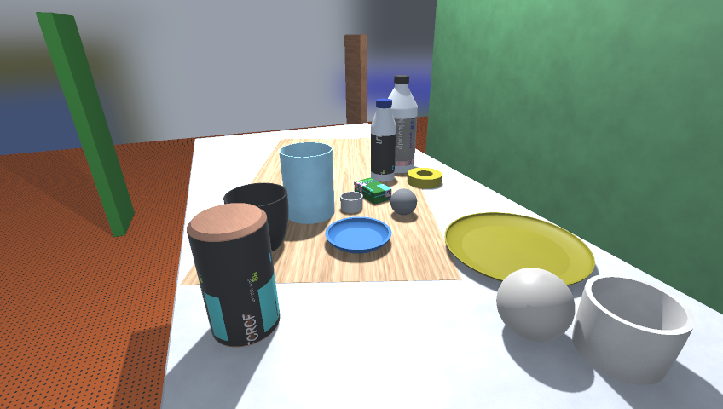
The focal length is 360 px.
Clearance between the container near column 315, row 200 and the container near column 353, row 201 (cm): 1 cm
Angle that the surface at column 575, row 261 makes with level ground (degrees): 14 degrees
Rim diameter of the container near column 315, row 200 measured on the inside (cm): 8 cm
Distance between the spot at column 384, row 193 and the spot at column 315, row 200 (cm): 13 cm
